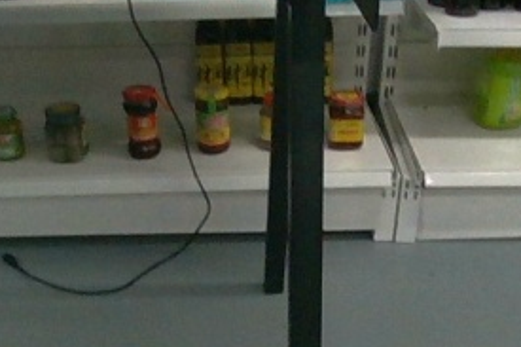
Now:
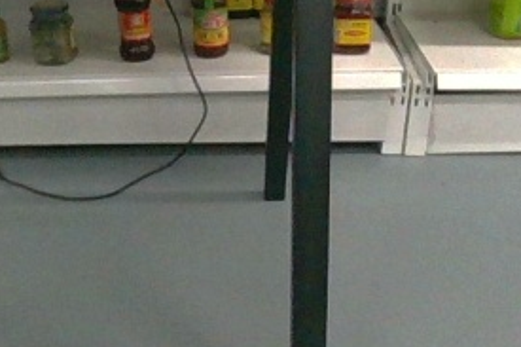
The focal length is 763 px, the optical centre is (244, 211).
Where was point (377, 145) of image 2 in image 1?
[370, 233]
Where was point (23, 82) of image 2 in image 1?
[39, 182]
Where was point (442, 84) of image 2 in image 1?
[429, 181]
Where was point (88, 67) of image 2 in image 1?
[98, 165]
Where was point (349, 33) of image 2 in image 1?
[342, 132]
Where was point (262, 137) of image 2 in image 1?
[262, 228]
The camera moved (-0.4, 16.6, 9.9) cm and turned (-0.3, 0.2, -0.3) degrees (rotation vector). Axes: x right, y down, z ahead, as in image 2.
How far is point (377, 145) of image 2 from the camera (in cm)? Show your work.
In image 1: (370, 233)
Lens distortion: small
Without the rotation = (370, 233) rotated by (0.3, -0.2, 0.3) degrees = (367, 230)
Disparity in y = 230 - 145 = 85 px
Pixels from centre = 230 - 211 = 19 px
Depth = (focal length × move down - pixels from centre × move ahead) / disparity = (763 × 16.6 - 19 × 9.9) / 85 = (12665.8 - 188.1) / 85 = 12477.7 / 85 = 146.8 cm
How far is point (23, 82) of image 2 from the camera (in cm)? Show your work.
In image 1: (39, 182)
Lens distortion: small
Without the rotation = (39, 182) rotated by (0.3, -0.2, 0.3) degrees = (36, 177)
Disparity in y = 177 - 82 = 95 px
Pixels from centre = 177 - 211 = -34 px
Depth = (focal length × move down - pixels from centre × move ahead) / disparity = (763 × 16.6 - (-34) × 9.9) / 95 = (12665.8 - (-336.6)) / 95 = 13002.4 / 95 = 136.9 cm
